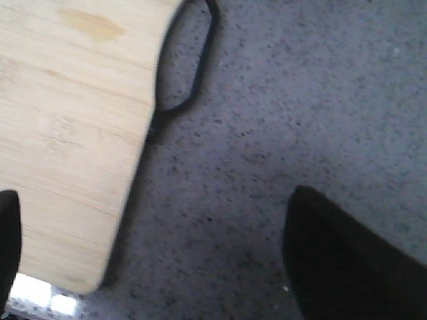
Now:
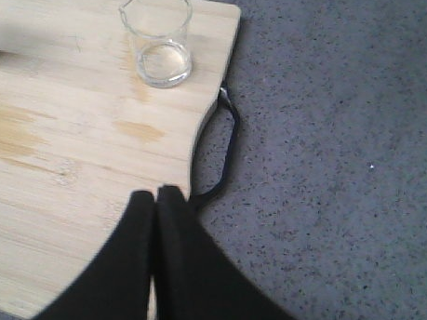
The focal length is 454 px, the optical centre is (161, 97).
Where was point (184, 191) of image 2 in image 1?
[147, 107]
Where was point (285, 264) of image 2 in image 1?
[254, 191]
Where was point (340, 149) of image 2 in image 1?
[329, 58]
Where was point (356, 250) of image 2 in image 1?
[330, 177]
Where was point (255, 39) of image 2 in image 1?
out of view
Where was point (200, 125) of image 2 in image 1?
[170, 21]
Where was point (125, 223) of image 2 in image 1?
on the gripper
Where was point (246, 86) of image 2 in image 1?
out of view
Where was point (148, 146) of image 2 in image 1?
[104, 47]
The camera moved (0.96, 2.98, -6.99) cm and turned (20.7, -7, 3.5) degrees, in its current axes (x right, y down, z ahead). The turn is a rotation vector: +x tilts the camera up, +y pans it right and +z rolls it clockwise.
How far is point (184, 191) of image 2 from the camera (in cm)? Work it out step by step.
In image 1: (147, 107)
Lens distortion: small
With the camera's turn undone = (147, 107) rotated by (-20.7, 7, -3.5) degrees = (210, 280)
Shift in y = 280 − 191 = 89 px
Pixels from centre = 280 − 97 = 183 px
Depth = (focal length × move down − pixels from centre × move ahead) / shift = (454 × 2.98 − 183 × (-6.99)) / 89 = (1352.92 − (-1279.17)) / 89 = 2632.09 / 89 = 29.6 cm
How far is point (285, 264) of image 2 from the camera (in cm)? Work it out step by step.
In image 1: (254, 191)
Lens distortion: small
With the camera's turn undone = (254, 191) rotated by (-20.7, 7, -3.5) degrees = (347, 384)
Shift in y = 384 − 264 = 120 px
Pixels from centre = 384 − 97 = 287 px
Depth = (focal length × move down − pixels from centre × move ahead) / shift = (454 × 2.98 − 287 × (-6.99)) / 120 = (1352.92 − (-2006.13)) / 120 = 3359.05 / 120 = 28.0 cm
